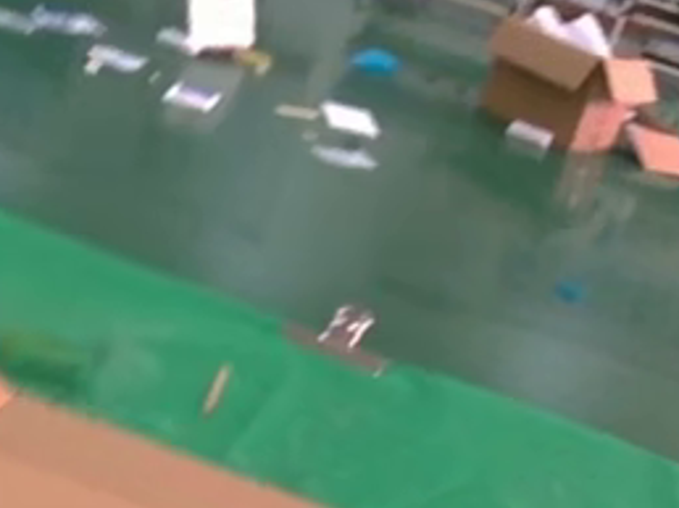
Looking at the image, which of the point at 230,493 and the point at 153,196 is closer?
the point at 230,493

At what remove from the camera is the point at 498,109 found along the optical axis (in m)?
4.319

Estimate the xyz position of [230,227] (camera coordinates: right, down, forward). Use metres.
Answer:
(-0.294, -0.067, 2.898)

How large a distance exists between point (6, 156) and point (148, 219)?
0.446 metres

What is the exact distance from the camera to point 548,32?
411.1 centimetres

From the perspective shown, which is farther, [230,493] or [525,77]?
[525,77]

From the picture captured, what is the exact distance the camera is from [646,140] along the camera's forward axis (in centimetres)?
455.6

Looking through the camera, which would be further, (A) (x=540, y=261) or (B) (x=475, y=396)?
(A) (x=540, y=261)

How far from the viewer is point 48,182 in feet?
9.243

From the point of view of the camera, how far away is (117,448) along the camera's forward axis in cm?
54.4

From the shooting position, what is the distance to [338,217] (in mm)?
3185

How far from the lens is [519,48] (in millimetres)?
4207

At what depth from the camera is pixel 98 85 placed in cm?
360.3

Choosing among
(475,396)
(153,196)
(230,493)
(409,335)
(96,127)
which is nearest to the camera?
(230,493)

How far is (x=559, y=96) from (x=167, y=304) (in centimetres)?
364.5

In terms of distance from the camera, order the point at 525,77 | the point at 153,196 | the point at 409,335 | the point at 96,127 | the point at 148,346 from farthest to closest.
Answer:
the point at 525,77 → the point at 96,127 → the point at 153,196 → the point at 409,335 → the point at 148,346

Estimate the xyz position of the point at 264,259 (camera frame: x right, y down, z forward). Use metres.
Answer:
(-0.194, 0.019, 2.774)

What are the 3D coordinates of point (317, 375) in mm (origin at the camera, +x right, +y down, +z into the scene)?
(-14, 79, 668)

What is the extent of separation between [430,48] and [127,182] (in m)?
2.690

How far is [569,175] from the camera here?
429.1cm

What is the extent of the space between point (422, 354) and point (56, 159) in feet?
3.882

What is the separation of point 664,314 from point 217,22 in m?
2.041

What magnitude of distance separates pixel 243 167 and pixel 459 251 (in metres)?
0.725
